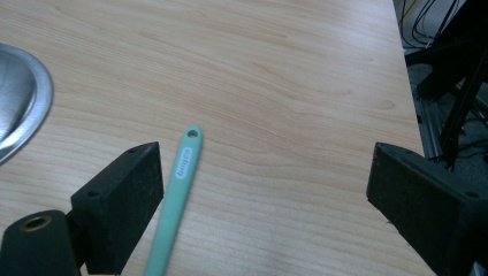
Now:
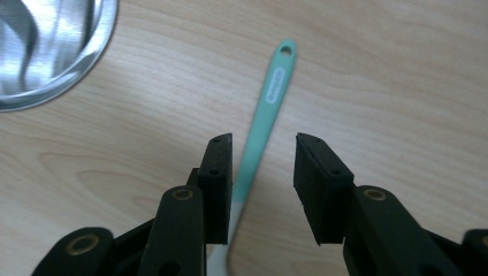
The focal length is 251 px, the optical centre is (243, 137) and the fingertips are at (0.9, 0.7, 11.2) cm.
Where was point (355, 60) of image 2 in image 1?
[268, 142]
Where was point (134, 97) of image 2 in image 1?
[46, 189]
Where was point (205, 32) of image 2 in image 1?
[132, 127]
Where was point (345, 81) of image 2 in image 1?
[263, 159]
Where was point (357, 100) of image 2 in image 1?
[277, 175]
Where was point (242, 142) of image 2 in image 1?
[156, 222]
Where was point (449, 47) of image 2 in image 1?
[340, 129]
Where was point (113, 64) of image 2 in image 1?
[30, 158]
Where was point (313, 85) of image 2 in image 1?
[234, 165]
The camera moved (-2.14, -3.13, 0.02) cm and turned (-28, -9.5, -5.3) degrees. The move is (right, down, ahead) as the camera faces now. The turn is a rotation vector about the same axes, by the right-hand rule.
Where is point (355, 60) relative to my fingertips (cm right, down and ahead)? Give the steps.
Match in image 1: (268, 142)
Lens distortion: small
Corrected for the turn = (268, 142) rotated by (28, 9.5, 5.3) degrees = (323, 13)
Shift in y = 13 − 60 = -47 px
Pixels from centre = 13 − 137 = -124 px
Depth = (focal length × move down − pixels from centre × move ahead) / shift = (251 × (-3.13) − (-124) × 0.02) / (-47) = (-785.63 − (-2.48)) / (-47) = -783.15 / (-47) = 16.7 cm
Right of the camera = (x − centre x) × depth / focal length = (355 − 243) × 16.7 / 251 = 7.5 cm
Down from the camera = (y − centre y) × depth / focal length = (60 − 137) × 16.7 / 251 = -5.1 cm
Offset = (right, down, depth) − fingertips = (7.5, -5.1, 16.7) − (0.9, 0.7, 11.2) = (6.6, -5.8, 5.5) cm
Between the fingers? no
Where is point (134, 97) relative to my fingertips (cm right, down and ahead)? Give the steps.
Match in image 1: (46, 189)
Lens distortion: small
Corrected for the turn = (46, 189) rotated by (28, 9.5, 5.3) degrees = (103, 49)
Shift in y = 49 − 97 = -48 px
Pixels from centre = 49 − 137 = -88 px
Depth = (focal length × move down − pixels from centre × move ahead) / shift = (251 × (-3.13) − (-88) × 0.02) / (-48) = (-785.63 − (-1.76)) / (-48) = -783.87 / (-48) = 16.3 cm
Right of the camera = (x − centre x) × depth / focal length = (134 − 243) × 16.3 / 251 = -7.1 cm
Down from the camera = (y − centre y) × depth / focal length = (97 − 137) × 16.3 / 251 = -2.6 cm
Offset = (right, down, depth) − fingertips = (-7.1, -2.6, 16.3) − (0.9, 0.7, 11.2) = (-8.0, -3.3, 5.1) cm
Between the fingers? no
